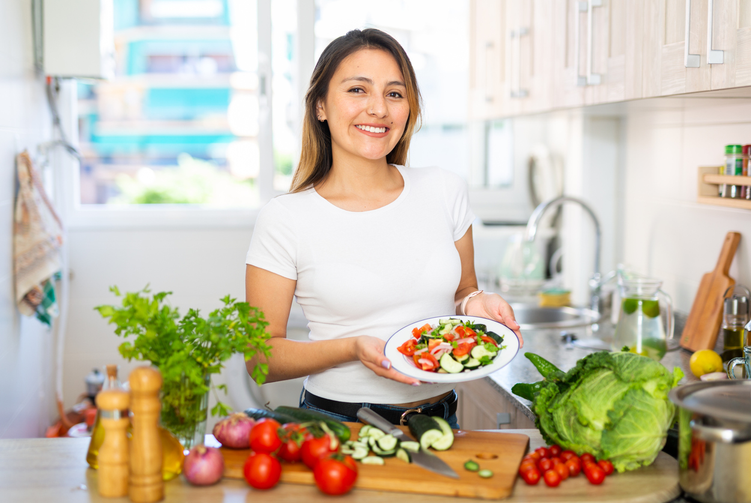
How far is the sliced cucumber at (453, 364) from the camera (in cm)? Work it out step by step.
Edge pixels: (441, 356), (460, 371)
True size parallel to the image plane ≈ 4.2 cm
Size in the image = sqrt((460 - 441)^2 + (371 - 356)^2) = 24 px
Focal length ≈ 710 px
Distance from the camera = focal length * true size / size in the image = 710 * 4.2 / 24 = 124.2 cm
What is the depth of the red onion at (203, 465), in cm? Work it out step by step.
Edge pixels: (183, 465), (224, 465)
True size parallel to the image plane ≈ 6.0 cm
Size in the image = 224 - 183 = 41 px
Distance from the camera = focal length * true size / size in the image = 710 * 6.0 / 41 = 103.9 cm
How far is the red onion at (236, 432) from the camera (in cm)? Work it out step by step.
Edge pixels: (212, 429), (250, 429)
True size parallel to the image plane ≈ 6.2 cm
Size in the image = 250 - 212 = 38 px
Distance from the camera = focal length * true size / size in the image = 710 * 6.2 / 38 = 115.8 cm
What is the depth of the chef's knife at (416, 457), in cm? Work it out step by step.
Edge pixels: (359, 408), (453, 478)
True size parallel to the image plane ≈ 18.6 cm
Size in the image = sqrt((453 - 359)^2 + (478 - 408)^2) = 117 px
Distance from the camera = focal length * true size / size in the image = 710 * 18.6 / 117 = 112.9 cm
